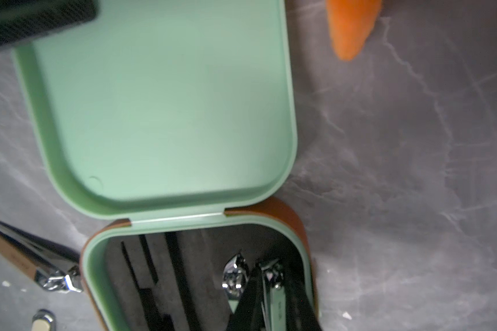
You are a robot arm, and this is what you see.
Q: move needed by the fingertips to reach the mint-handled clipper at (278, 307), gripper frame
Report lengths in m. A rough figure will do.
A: Right 0.01 m / down 0.00 m / back 0.01 m.
